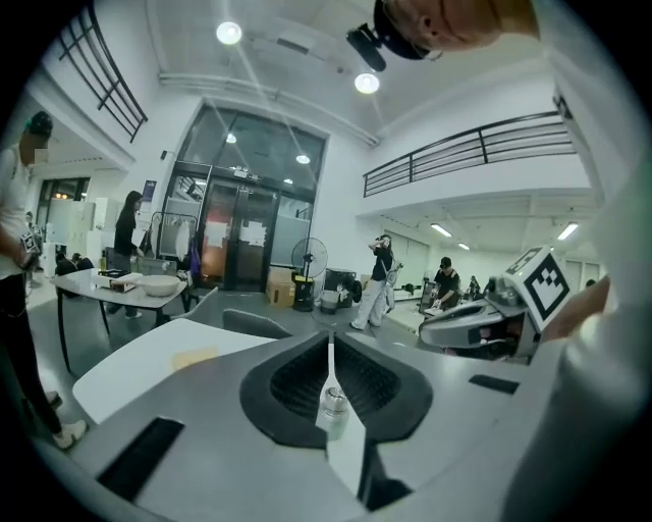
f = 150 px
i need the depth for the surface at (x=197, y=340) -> Roughly 46.9 centimeters.
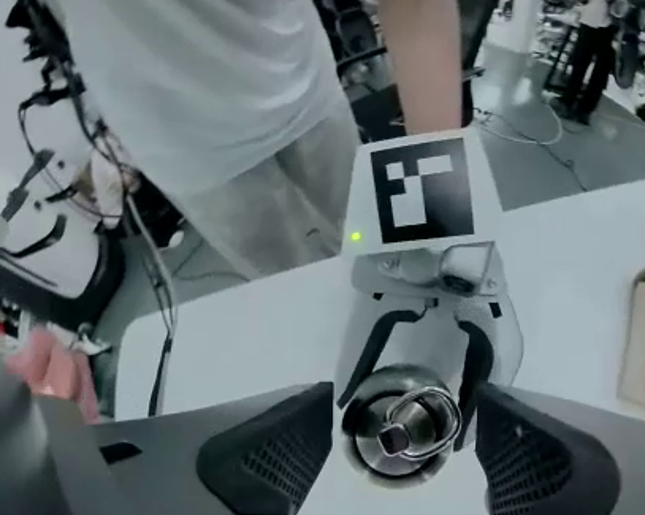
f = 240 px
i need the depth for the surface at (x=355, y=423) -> Roughly 9.9 centimeters.
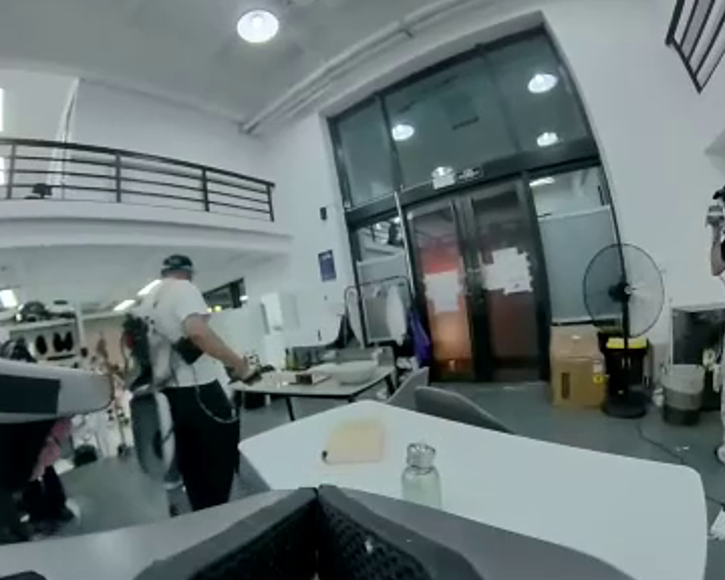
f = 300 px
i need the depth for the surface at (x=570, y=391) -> Roughly 261.6 centimeters.
